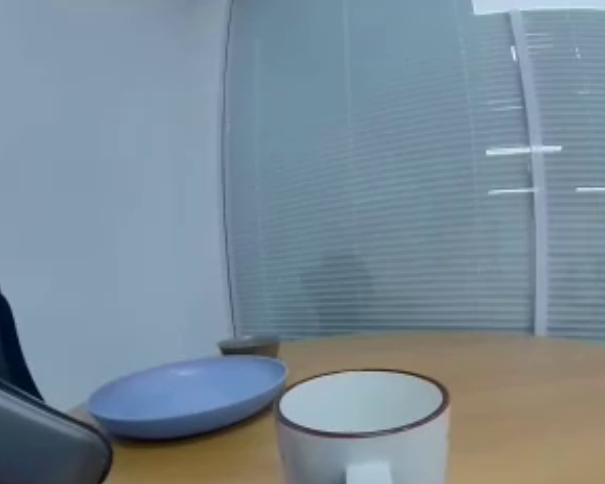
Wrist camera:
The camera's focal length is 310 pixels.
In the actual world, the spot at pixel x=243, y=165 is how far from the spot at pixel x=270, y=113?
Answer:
It's about 21.5 centimetres.
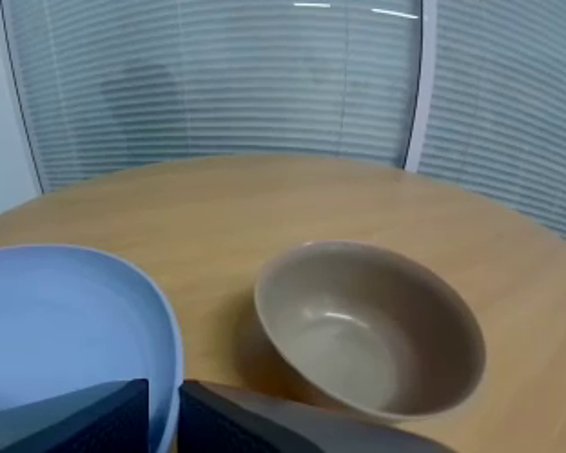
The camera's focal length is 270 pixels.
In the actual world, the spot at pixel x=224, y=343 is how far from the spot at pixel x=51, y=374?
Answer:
It's about 10.7 centimetres.
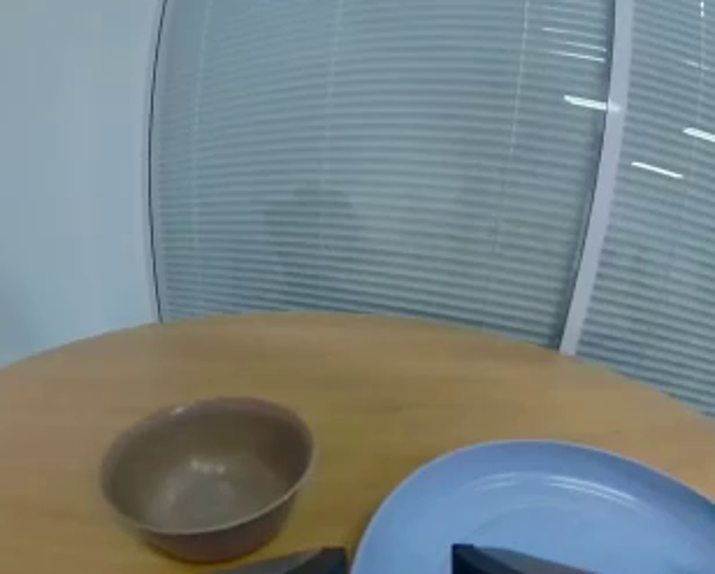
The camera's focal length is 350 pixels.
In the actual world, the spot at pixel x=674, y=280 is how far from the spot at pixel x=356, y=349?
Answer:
It's about 56.2 centimetres.
